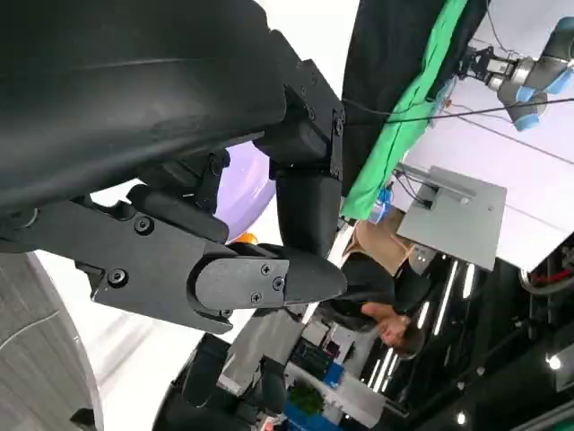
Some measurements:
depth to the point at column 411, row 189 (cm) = 162
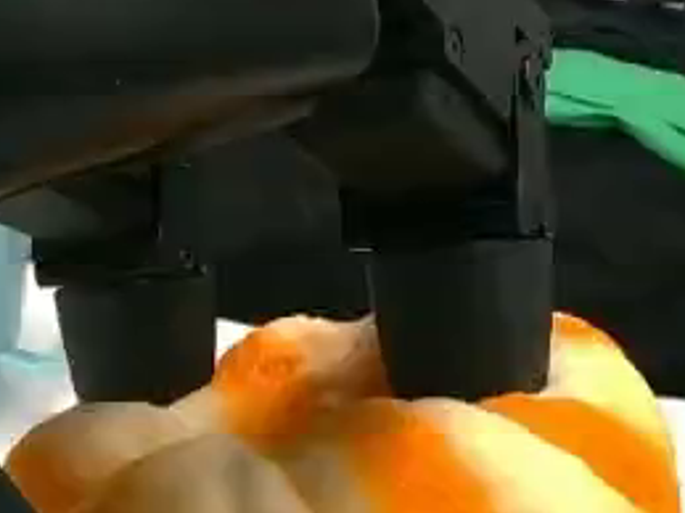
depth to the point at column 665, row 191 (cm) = 68
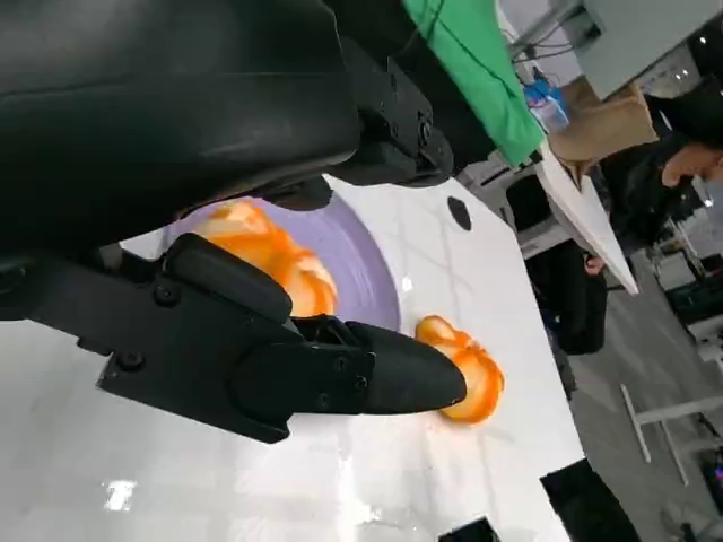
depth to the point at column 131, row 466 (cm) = 21
